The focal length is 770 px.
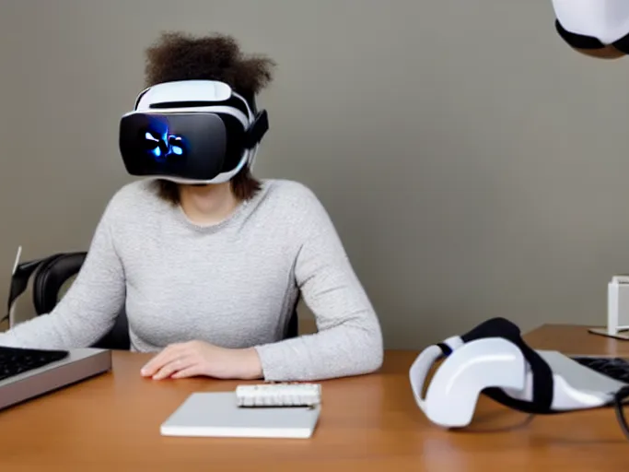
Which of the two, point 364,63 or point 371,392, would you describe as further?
point 364,63

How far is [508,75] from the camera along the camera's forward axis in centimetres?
218

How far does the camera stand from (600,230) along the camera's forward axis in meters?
2.15

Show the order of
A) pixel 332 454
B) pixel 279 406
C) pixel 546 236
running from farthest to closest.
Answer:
pixel 546 236 > pixel 279 406 > pixel 332 454

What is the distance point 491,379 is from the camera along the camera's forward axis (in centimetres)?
76

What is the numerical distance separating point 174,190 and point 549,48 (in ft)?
3.94

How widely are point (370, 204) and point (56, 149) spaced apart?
1039mm

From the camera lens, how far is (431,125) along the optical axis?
7.36ft

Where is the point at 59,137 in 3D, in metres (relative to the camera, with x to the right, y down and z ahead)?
(-0.83, -0.32, 2.47)

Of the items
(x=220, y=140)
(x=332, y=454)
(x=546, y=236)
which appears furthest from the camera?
(x=546, y=236)

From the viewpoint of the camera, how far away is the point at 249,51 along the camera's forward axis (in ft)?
7.66

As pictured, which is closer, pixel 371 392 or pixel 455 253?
pixel 371 392

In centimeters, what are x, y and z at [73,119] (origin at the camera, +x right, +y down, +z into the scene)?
(-78, -38, 246)

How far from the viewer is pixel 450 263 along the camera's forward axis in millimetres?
2253

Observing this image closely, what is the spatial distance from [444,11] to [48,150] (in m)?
1.32

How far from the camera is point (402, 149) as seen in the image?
226 centimetres

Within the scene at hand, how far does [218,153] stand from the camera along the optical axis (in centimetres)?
125

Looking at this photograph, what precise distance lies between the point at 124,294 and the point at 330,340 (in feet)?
1.80

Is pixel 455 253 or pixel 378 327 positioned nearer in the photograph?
pixel 378 327

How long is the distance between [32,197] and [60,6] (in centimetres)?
62

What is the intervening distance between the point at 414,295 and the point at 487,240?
0.88 feet

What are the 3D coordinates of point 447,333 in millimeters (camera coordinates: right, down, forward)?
(391, 286, 2261)

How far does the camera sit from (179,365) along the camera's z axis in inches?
42.5
